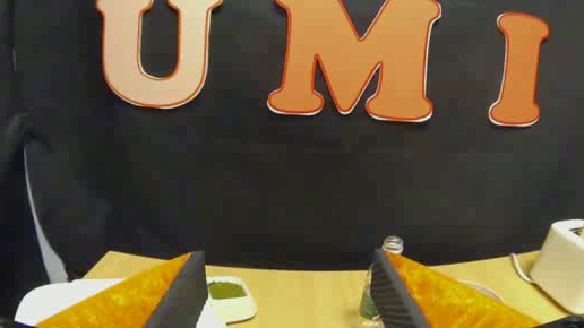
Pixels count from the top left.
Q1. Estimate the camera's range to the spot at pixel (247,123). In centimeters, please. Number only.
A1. 74.9

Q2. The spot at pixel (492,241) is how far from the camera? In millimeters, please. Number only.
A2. 720

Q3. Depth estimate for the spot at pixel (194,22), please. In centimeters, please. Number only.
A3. 70.4

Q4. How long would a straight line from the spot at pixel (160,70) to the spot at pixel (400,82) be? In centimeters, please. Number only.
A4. 52.0

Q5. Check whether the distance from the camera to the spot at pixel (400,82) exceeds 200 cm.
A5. No

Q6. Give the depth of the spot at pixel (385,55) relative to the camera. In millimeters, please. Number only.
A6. 668

